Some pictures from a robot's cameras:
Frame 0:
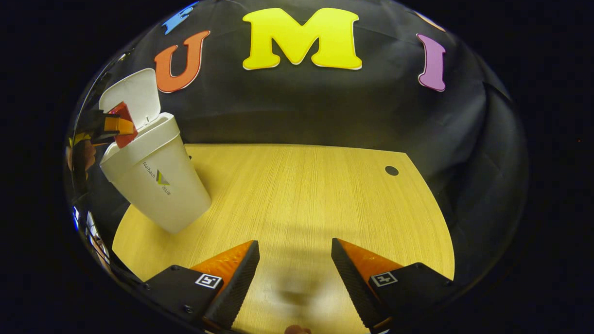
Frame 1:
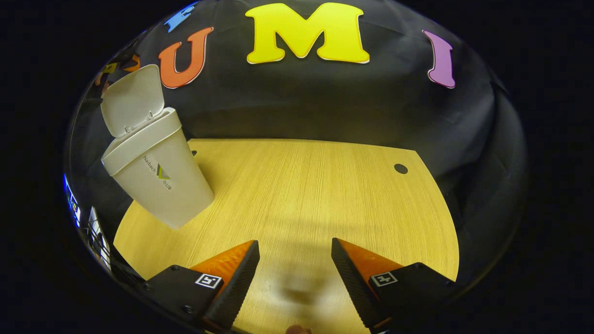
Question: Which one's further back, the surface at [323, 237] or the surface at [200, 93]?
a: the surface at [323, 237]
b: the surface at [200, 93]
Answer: b

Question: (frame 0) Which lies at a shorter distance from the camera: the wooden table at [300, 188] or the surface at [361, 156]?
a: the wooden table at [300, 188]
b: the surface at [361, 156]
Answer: a

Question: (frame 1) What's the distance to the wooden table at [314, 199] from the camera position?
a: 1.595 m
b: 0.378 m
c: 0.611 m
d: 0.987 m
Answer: b

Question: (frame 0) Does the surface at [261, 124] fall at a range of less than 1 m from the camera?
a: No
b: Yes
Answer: b

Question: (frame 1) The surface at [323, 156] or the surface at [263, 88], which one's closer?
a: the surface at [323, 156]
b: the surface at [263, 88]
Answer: b

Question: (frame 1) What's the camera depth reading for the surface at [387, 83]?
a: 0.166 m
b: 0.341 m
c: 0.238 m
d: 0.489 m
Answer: b

